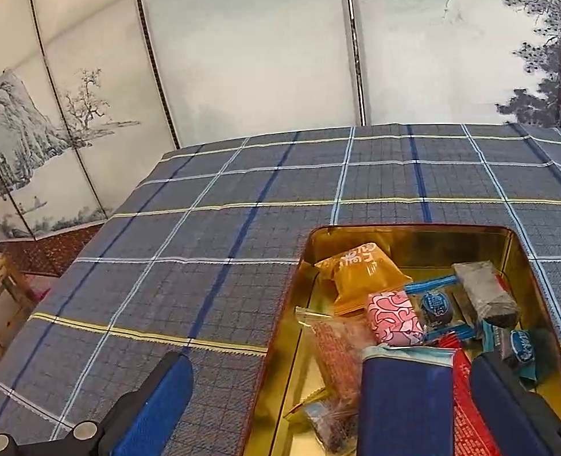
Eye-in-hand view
Operator: I'd like the distance from the camera to the surface at (224, 333). Use meters. Answer in JSON.
Robot: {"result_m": 0.290}
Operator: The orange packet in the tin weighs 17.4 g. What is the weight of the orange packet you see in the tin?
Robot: The orange packet weighs 17.4 g.
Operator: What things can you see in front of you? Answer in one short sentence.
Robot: I can see a gold-coloured tin holding assorted small packets, a plaid cloth under it, and a painted screen behind.
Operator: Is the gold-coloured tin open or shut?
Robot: Open, with packets inside
Operator: What distance is the painted folding screen at (277, 9) from the camera at in meters? Answer in JSON.
Robot: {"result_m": 0.678}
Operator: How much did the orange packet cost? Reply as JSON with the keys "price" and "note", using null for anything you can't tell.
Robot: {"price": null, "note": "The price can't be told from the photo."}
